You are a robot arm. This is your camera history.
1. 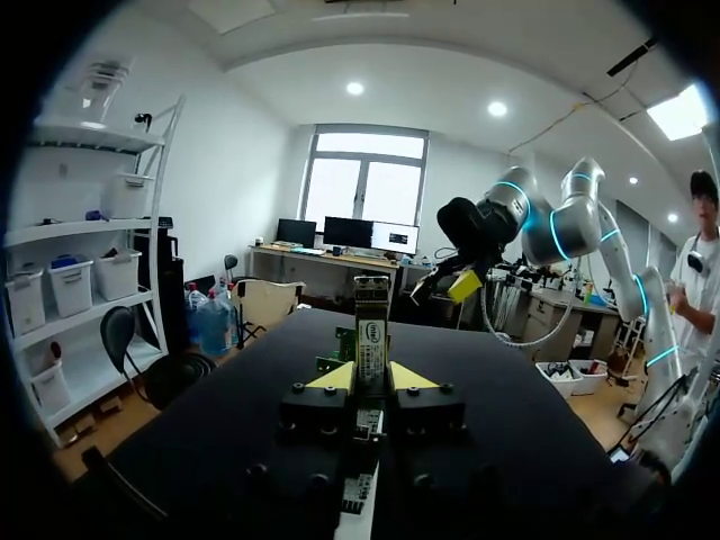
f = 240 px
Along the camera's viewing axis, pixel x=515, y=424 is 0.9 feet out.
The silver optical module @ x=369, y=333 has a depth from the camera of 0.4 feet.
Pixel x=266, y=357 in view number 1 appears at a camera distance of 1.4 feet.
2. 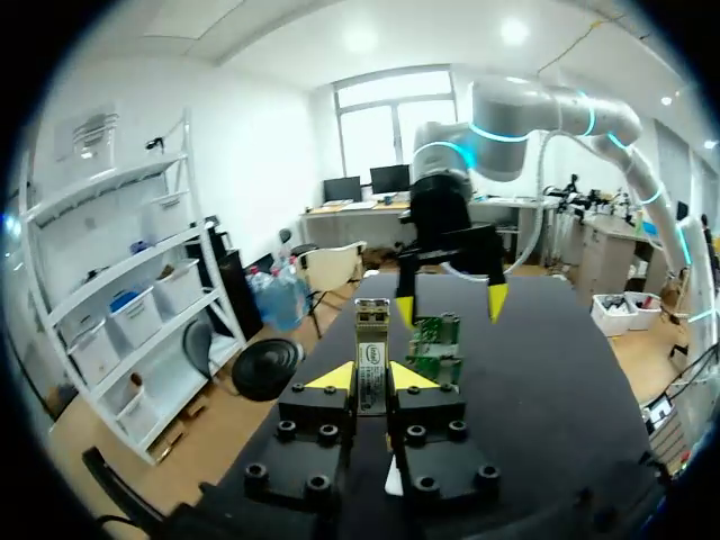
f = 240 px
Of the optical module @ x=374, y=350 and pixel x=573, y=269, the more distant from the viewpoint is pixel x=573, y=269.
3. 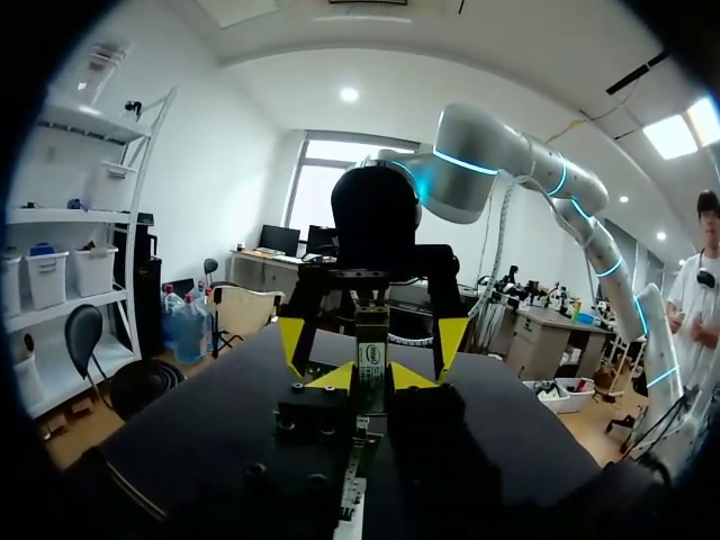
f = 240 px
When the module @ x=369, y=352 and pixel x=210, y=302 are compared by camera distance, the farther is pixel x=210, y=302.
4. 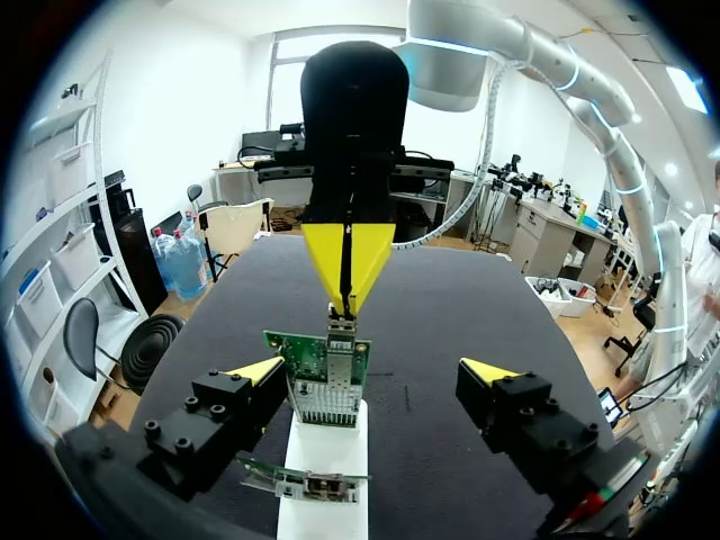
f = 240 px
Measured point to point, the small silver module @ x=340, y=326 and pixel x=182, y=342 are 1.0 feet apart.
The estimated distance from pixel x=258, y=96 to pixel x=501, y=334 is 11.5 feet.
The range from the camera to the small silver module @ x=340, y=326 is 0.4 feet.
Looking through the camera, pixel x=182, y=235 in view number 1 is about 5.4 feet away.
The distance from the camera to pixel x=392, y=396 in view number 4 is 0.8 feet.
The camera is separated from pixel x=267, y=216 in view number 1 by 9.8 feet.
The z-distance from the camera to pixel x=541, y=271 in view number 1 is 5.8 feet.
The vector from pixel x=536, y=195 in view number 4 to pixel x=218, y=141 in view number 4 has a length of 11.0 feet.
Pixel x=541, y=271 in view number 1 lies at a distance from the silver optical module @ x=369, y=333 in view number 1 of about 7.4 feet.
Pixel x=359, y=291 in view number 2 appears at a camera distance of 2.3 feet.
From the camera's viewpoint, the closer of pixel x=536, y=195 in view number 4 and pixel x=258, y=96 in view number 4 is pixel x=536, y=195 in view number 4.
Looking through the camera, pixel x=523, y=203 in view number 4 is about 5.3 feet away.
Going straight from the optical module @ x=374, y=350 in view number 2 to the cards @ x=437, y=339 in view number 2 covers 0.8 feet.
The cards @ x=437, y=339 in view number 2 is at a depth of 1.0 feet.
